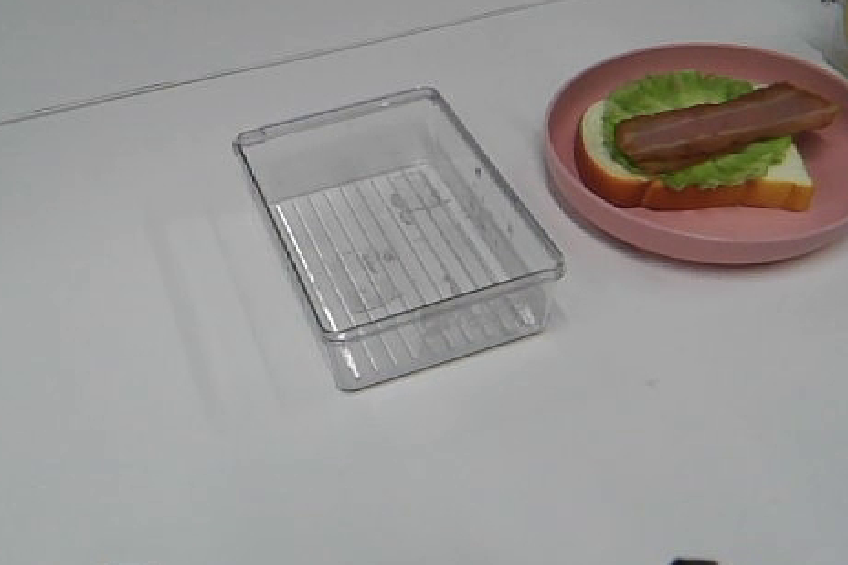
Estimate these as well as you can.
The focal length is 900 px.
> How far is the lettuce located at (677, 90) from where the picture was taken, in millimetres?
596 millimetres
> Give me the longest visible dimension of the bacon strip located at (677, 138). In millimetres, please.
134 millimetres
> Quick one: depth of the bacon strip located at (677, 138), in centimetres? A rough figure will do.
55 centimetres
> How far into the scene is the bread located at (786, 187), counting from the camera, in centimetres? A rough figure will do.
54 centimetres
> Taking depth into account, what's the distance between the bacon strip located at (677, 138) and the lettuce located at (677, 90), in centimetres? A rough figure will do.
7 centimetres
